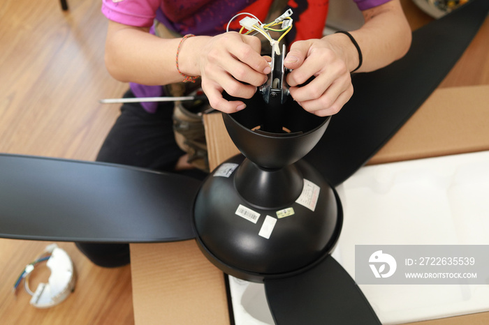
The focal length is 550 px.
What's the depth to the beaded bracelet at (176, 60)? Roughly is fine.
79 centimeters
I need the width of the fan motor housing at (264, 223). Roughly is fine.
18 centimeters
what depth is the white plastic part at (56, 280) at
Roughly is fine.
115 centimeters
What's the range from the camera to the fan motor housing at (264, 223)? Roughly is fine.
68 centimeters
